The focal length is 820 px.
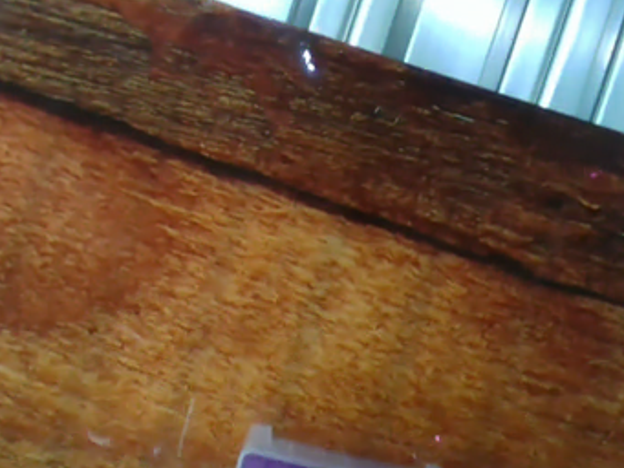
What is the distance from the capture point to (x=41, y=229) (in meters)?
0.328

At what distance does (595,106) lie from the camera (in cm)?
33.5

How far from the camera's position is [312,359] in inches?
12.96

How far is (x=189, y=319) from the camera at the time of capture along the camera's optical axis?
32.8 cm

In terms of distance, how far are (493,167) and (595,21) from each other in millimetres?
70

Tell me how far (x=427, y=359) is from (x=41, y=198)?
16.7 centimetres

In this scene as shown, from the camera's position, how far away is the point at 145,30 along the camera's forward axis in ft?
1.082

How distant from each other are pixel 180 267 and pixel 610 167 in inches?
6.91

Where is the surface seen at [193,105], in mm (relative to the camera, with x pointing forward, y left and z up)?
(330, 48, 51)

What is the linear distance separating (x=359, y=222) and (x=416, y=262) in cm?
2.8

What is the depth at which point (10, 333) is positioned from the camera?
327 mm

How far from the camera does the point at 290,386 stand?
32.9 centimetres

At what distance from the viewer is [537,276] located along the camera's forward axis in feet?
1.089

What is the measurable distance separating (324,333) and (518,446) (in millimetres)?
89

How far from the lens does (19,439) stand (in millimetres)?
326

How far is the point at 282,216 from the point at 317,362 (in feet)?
0.198

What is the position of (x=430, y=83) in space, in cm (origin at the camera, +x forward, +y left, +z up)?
(33.3, -4.7, 6.0)

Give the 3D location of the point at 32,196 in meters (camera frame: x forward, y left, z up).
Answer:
(0.328, 0.112, 0.015)
